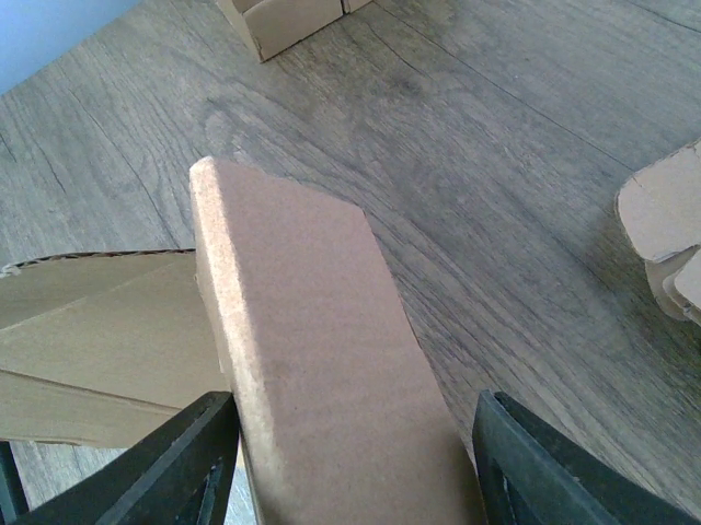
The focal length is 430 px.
tool tip to the box at pixel [661, 199] along axis: 8 inches.
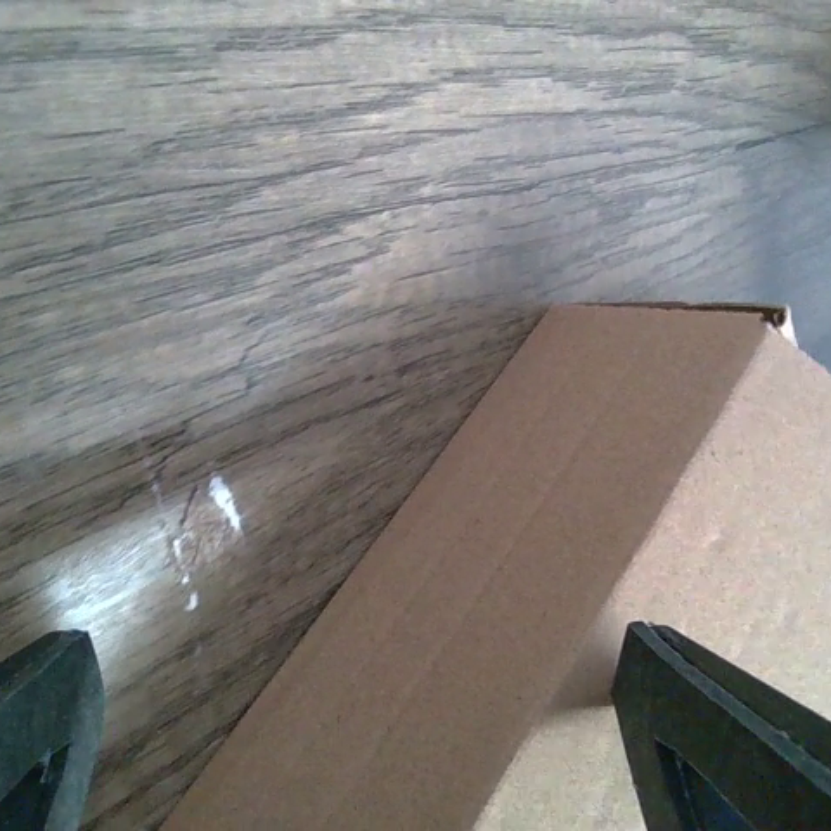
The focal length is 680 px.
tool tip to the box at pixel [662, 466] along axis: 1 inch.
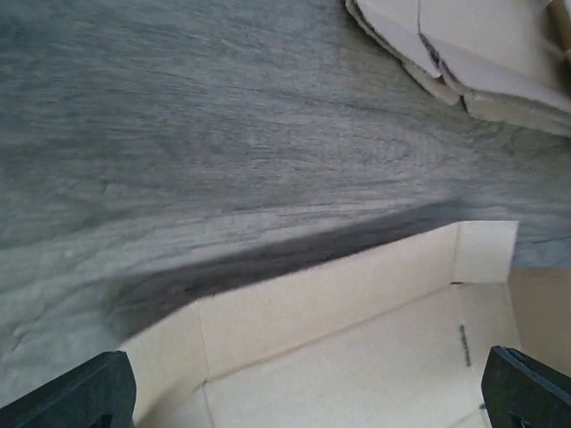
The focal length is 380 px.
tool tip to the box at pixel [348, 359] along axis: 4 inches.
